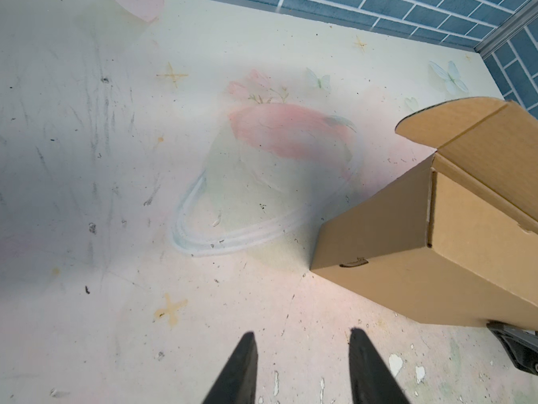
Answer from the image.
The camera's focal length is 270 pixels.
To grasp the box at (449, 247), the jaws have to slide right.
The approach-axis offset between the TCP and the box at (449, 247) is 59 mm.
